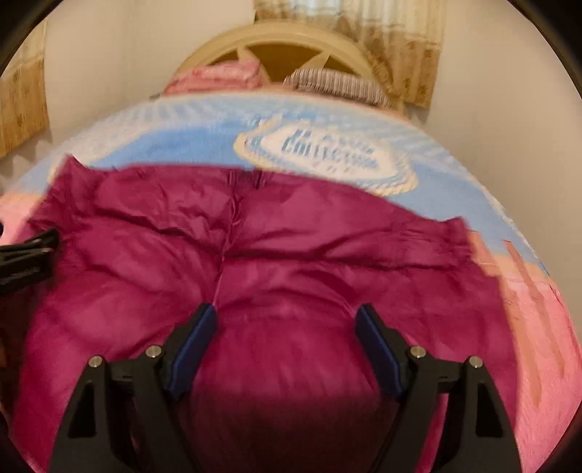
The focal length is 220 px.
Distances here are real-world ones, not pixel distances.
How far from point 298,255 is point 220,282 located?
0.154 ft

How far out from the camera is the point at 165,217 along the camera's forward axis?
136 mm

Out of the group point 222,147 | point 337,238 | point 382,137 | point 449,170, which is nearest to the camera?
point 337,238

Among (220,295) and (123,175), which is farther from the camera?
(123,175)

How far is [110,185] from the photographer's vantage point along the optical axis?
145mm

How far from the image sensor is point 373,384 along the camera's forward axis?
7.7 cm

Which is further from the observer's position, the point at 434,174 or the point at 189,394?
the point at 434,174

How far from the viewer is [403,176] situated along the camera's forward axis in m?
0.341

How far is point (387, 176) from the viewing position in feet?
1.077

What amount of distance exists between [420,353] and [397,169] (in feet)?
1.258

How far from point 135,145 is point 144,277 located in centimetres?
38.9

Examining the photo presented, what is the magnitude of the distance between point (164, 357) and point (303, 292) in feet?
0.247

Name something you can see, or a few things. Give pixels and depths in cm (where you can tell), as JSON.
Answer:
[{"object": "striped pillow", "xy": [338, 86], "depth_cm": 101.9}, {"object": "large magenta puffy jacket", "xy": [276, 262], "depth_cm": 12.7}, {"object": "cream headboard", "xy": [283, 36]}]

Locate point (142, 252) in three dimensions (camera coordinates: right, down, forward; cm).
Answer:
(-8.8, 0.3, 11.8)

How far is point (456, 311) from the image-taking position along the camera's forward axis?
0.111 metres

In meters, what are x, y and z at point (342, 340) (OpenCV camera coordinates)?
(0.027, 0.043, 0.097)

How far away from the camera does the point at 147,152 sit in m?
0.311

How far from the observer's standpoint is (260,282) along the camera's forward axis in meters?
0.119
